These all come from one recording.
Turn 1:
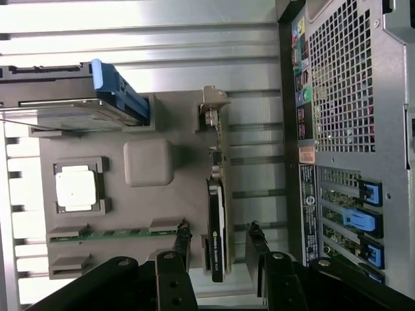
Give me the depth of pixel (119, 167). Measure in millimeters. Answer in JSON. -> {"value_mm": 293}
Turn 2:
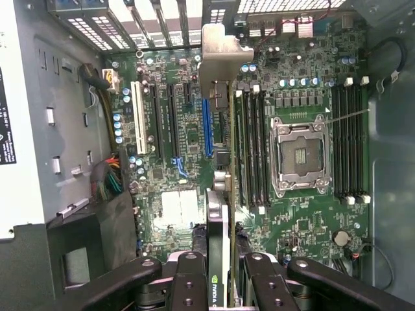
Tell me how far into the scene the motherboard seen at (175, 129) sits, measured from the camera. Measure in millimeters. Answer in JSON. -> {"value_mm": 316}
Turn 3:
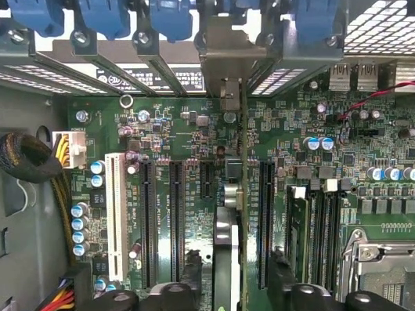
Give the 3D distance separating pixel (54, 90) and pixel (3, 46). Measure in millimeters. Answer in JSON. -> {"value_mm": 85}
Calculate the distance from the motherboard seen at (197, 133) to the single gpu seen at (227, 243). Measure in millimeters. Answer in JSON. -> {"value_mm": 95}
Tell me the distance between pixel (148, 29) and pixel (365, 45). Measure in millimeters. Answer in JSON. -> {"value_mm": 115}
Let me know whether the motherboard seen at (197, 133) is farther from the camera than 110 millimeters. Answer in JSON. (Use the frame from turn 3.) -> {"value": true}
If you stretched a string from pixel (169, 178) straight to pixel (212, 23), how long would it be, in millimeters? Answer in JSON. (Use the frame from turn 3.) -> {"value_mm": 132}
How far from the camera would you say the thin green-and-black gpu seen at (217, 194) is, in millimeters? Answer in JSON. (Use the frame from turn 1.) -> {"value_mm": 222}
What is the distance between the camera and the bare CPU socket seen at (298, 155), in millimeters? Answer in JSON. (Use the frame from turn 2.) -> {"value_mm": 324}
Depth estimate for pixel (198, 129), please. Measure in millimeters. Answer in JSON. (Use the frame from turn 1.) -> {"value_mm": 272}
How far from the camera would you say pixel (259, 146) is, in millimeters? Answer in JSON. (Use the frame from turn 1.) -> {"value_mm": 304}
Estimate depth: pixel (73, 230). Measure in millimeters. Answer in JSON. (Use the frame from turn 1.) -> {"value_mm": 274}
